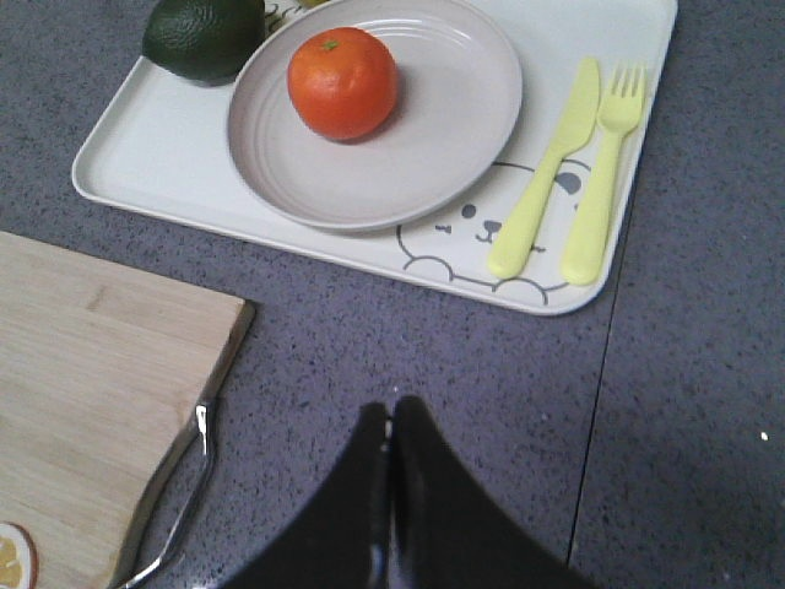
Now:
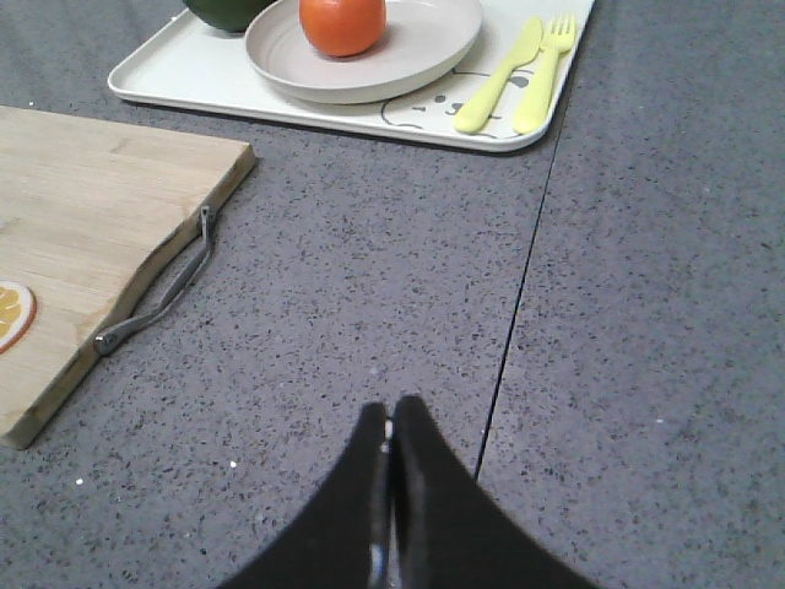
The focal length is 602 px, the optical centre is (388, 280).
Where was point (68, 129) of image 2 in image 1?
[37, 263]
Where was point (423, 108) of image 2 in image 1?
[448, 228]
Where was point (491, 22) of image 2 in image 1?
[531, 66]
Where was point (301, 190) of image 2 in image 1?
[309, 361]
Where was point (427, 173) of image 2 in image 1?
[456, 340]
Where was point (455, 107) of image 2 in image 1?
[488, 228]
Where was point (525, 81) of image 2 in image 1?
[577, 183]
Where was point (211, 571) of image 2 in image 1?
out of view
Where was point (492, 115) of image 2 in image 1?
[535, 246]
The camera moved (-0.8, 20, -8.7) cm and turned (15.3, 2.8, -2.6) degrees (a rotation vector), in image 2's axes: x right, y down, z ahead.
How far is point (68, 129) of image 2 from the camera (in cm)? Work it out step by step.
Same point in image 1: (37, 263)
Lens distortion: small
Without the rotation = (37, 263) rotated by (-15.3, -2.8, 2.6) degrees = (-16, 411)
Parallax in y = 411 − 129 = 282 px
Pixels from centre = 411 − 280 = 131 px
Depth = (focal length × move down − pixels from centre × move ahead) ÷ parallax = (602 × 20 − 131 × (-8.7)) ÷ 282 = (12040 − (-1139.7)) ÷ 282 = 13179.7 ÷ 282 = 46.7 cm
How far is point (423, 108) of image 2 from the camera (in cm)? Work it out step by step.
Same point in image 1: (448, 228)
Lens distortion: small
Without the rotation = (448, 228) rotated by (-15.3, -2.8, 2.6) degrees = (417, 392)
Parallax in y = 392 − 108 = 284 px
Pixels from centre = 392 − 280 = 112 px
Depth = (focal length × move down − pixels from centre × move ahead) ÷ parallax = (602 × 20 − 112 × (-8.7)) ÷ 284 = (12040 − (-974.4)) ÷ 284 = 13014.4 ÷ 284 = 45.8 cm
